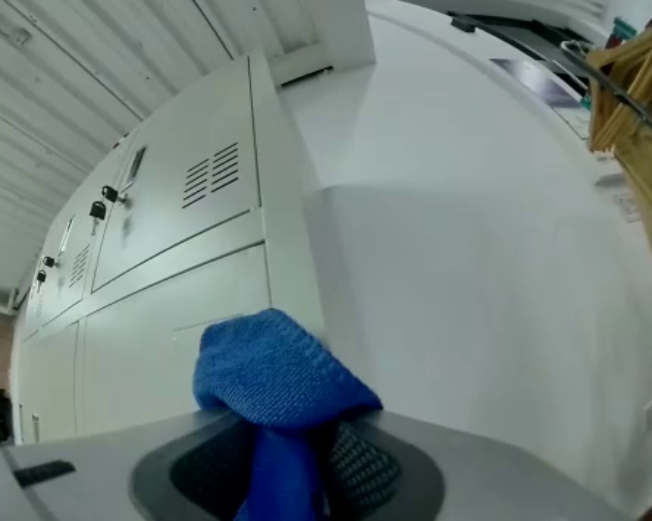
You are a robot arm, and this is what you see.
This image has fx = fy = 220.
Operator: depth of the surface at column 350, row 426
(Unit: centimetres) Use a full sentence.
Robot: The surface at column 350, row 426 lies at roughly 7.1 cm from the camera.
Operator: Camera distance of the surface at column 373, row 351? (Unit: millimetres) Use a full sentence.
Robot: Measured from the camera, the surface at column 373, row 351 is 530 mm away.
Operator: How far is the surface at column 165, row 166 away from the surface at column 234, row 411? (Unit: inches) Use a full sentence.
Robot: The segment joining the surface at column 165, row 166 and the surface at column 234, row 411 has a length of 12.1 in.
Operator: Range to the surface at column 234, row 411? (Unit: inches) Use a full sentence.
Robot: The range from the camera to the surface at column 234, row 411 is 2.9 in.
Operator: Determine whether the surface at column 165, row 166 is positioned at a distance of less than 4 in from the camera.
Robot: Nope
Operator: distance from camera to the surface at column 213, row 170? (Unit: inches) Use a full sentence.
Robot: From the viewpoint of this photo, the surface at column 213, row 170 is 7.9 in away.
